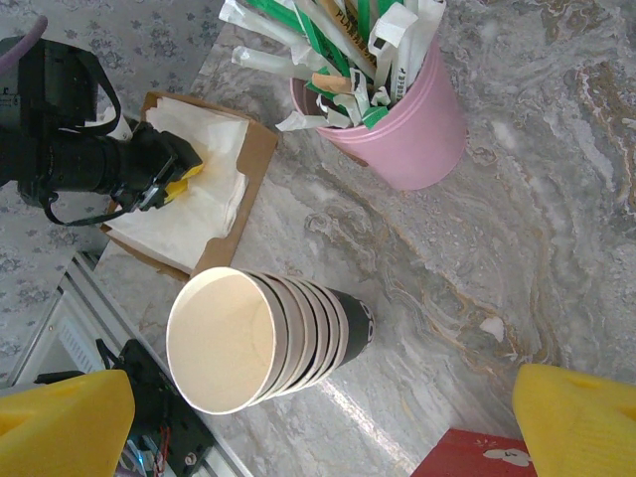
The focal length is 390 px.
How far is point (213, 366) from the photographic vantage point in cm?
26.9

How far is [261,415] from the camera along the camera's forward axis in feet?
1.448

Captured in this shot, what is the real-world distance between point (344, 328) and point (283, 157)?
256 millimetres

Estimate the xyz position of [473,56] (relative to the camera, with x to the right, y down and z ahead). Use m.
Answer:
(0.156, -0.185, 0.389)

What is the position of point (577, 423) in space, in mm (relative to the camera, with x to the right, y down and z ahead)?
(49, 35, 72)

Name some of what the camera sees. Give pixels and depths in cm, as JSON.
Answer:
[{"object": "brown cardboard tray", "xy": [253, 164], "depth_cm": 46.5}, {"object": "pink straw cup", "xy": [397, 129], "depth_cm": 27.1}]

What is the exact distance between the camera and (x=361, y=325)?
13.46 inches

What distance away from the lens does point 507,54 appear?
373mm

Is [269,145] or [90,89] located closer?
[90,89]

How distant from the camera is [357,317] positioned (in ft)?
1.101

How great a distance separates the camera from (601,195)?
32.0 cm

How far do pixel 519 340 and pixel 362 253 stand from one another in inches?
6.56

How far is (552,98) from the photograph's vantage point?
349mm

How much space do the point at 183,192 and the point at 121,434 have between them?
0.439 m

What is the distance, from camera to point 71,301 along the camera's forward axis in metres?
0.645

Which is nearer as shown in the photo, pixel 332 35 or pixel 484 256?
pixel 332 35

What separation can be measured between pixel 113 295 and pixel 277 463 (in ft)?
1.175

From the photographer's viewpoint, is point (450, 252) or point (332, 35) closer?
point (332, 35)
